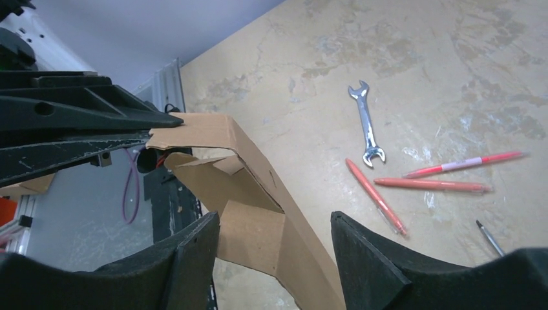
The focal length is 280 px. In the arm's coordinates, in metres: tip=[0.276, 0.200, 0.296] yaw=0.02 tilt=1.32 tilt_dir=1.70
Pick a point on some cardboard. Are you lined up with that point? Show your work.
Cardboard: pixel (269, 241)
Where the gripper would land if lowered vertically: (302, 227)
Error right in the image ≈ -0.013 m
Error up in the image ≈ -0.013 m
Image right, in the arm's axes = (cos(yaw), sin(yaw)) = (cos(0.02), sin(0.02)) = (1.000, 0.020)
Image up, in the arm's axes = (-sin(yaw), cos(yaw)) = (-0.020, 1.000)
Move = error right × image right + error up × image up = -0.013 × (1.000, 0.020) + (-0.013) × (-0.020, 1.000) = (-0.013, -0.013) m
New position = tip + move = (0.276, 0.200) + (-0.013, -0.013) = (0.263, 0.187) m
Distance to move = √((-0.013)² + (-0.013)²) = 0.018 m
Lined up (within 0.02 m)? 0.018 < 0.02, so yes
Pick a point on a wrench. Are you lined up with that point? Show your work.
Wrench: pixel (358, 93)
Where the gripper would land if lowered vertically: (302, 227)
Error right in the image ≈ 0.038 m
Error up in the image ≈ 0.290 m
Image right, in the arm's axes = (cos(yaw), sin(yaw)) = (cos(0.02), sin(0.02)) = (1.000, 0.020)
Image up, in the arm's axes = (-sin(yaw), cos(yaw)) = (-0.020, 1.000)
Move = error right × image right + error up × image up = 0.038 × (1.000, 0.020) + 0.290 × (-0.020, 1.000) = (0.032, 0.291) m
New position = tip + move = (0.276, 0.200) + (0.032, 0.291) = (0.308, 0.491) m
Distance to move = √(0.032² + 0.291²) = 0.293 m
Lined up (within 0.02 m)? 0.293 ≥ 0.02, so no
